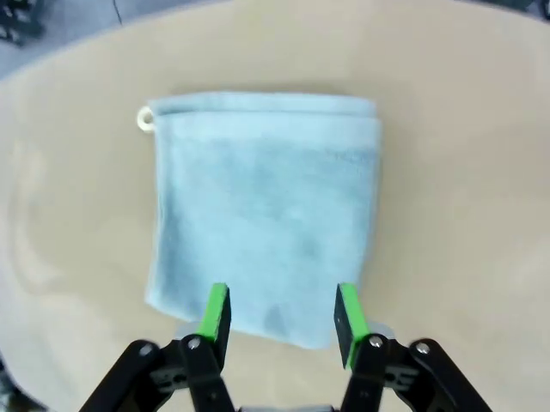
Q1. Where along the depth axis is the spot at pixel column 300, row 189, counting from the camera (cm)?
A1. Approximately 21.6cm

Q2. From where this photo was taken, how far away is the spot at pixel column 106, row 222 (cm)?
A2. Approximately 27.5cm

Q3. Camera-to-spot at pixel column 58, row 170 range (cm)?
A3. Approximately 27.8cm

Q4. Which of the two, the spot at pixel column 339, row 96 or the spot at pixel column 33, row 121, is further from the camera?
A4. The spot at pixel column 33, row 121

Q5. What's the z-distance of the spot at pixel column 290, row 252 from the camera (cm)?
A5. Approximately 23.1cm

